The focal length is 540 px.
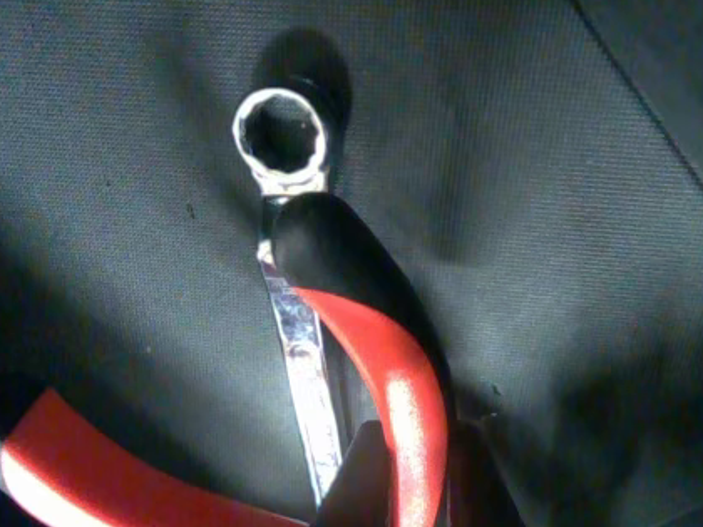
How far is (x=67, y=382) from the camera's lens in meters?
0.151

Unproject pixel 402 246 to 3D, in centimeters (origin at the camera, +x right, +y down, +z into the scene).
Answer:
(1.1, -0.4, 11.5)

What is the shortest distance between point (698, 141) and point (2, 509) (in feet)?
0.600

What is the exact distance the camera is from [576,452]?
5.04 inches

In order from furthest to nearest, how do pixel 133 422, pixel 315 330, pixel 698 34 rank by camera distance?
pixel 133 422 → pixel 315 330 → pixel 698 34

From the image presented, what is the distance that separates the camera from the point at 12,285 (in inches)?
5.55

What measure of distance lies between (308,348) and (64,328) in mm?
67

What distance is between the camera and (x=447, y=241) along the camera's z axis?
0.112 meters

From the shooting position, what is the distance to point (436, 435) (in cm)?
8.2

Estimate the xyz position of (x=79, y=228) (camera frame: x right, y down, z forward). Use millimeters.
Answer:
(-61, -8, 130)

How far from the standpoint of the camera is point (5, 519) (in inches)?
5.89

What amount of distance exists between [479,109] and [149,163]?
69 millimetres

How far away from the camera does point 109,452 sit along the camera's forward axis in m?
0.102

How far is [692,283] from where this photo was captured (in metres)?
0.105

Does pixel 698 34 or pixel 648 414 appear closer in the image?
pixel 698 34

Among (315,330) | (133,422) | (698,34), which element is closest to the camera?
(698,34)

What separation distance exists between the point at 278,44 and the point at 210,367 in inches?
3.10

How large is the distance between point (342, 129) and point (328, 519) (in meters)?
0.070

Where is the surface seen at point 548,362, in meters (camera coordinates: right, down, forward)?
(0.045, 0.022, 0.119)

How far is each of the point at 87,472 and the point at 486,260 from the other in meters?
0.082

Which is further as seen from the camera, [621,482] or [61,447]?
[621,482]

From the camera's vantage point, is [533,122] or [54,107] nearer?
[533,122]

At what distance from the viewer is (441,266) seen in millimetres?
115
